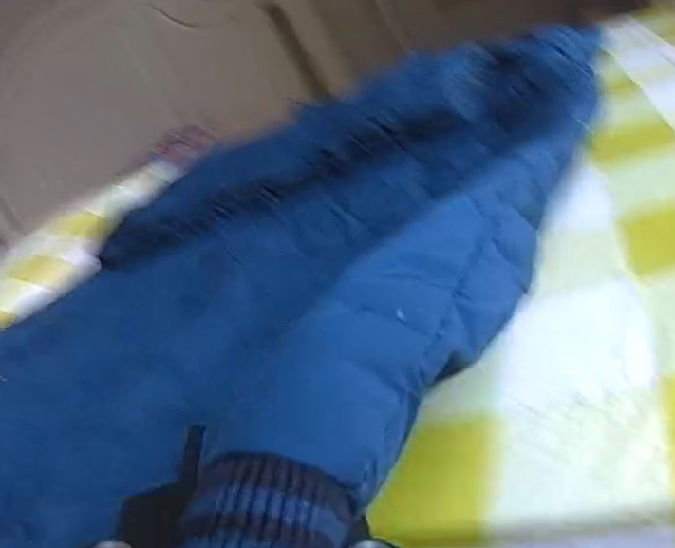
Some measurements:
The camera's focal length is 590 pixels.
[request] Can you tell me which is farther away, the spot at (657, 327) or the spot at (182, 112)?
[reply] Of the pair the spot at (657, 327) and the spot at (182, 112), the one farther out is the spot at (182, 112).
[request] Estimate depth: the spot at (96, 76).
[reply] The camera is separated from the spot at (96, 76) by 161 centimeters.
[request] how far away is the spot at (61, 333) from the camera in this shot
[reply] The camera's distance to the spot at (61, 333) comes out to 40 centimeters.
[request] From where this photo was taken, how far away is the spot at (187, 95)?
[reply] The spot at (187, 95) is at a depth of 158 centimeters.
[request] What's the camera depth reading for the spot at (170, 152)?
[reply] The spot at (170, 152) sits 150 centimeters from the camera.
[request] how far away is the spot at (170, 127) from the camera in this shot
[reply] The distance from the camera to the spot at (170, 127) is 164 centimeters.
